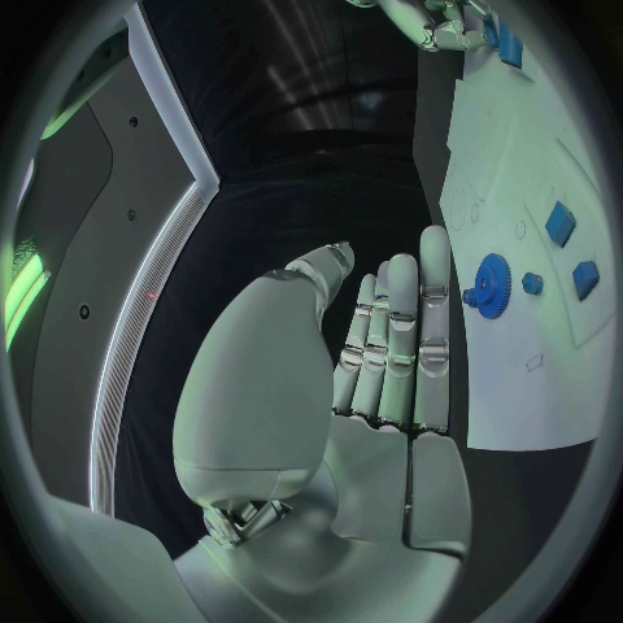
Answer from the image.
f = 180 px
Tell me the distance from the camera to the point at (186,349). ~31.7 inches
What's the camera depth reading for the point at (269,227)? ~37.8 inches
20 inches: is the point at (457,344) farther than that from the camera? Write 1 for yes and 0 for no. 0
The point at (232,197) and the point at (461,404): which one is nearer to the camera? the point at (461,404)
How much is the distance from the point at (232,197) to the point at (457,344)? ~62.8 inches
